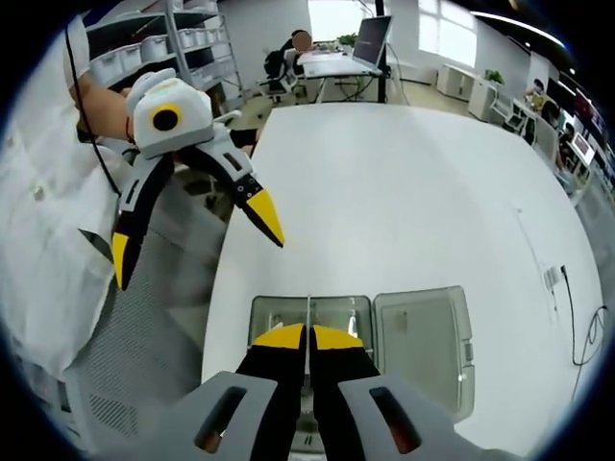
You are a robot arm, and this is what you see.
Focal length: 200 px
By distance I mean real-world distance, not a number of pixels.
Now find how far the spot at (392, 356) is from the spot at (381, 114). 60.2 cm
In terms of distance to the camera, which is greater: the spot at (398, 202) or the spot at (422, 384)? The spot at (398, 202)
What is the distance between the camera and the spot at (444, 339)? 16.0 cm
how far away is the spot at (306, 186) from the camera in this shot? 34.4 cm
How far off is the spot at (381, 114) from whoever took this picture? 50.1 cm
